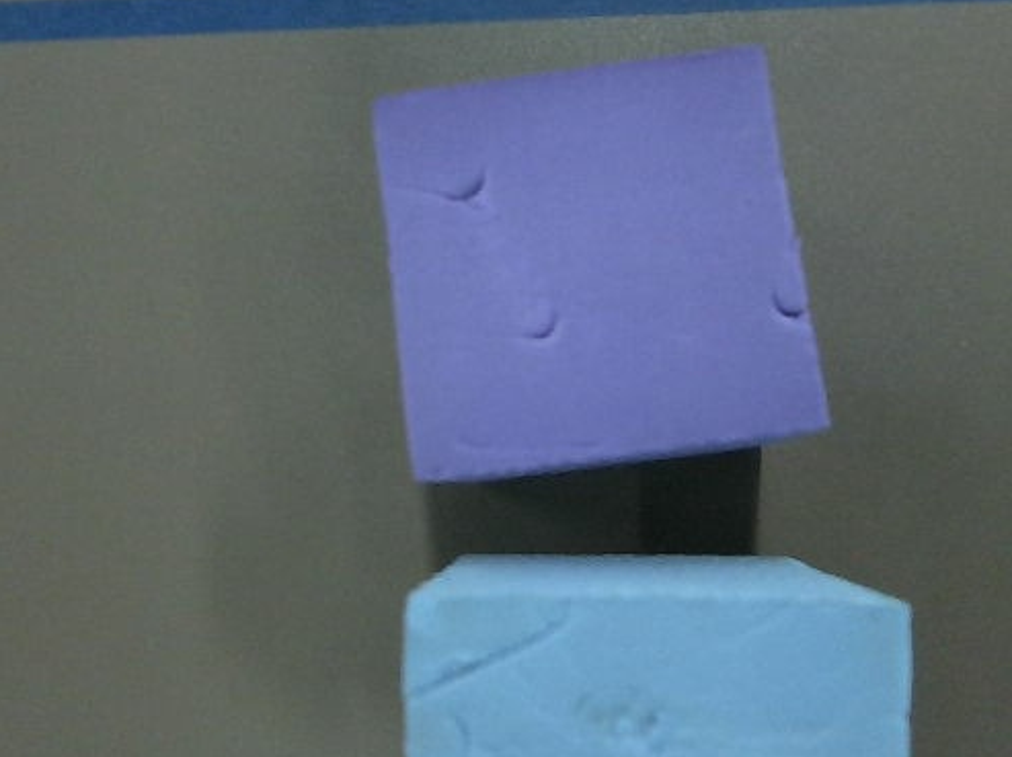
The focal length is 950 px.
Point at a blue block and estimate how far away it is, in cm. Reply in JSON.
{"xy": [655, 700], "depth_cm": 12.1}
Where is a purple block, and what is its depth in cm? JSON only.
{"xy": [596, 288], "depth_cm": 14.1}
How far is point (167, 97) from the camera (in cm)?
21.2
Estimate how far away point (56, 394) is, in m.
0.205
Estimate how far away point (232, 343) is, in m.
0.204
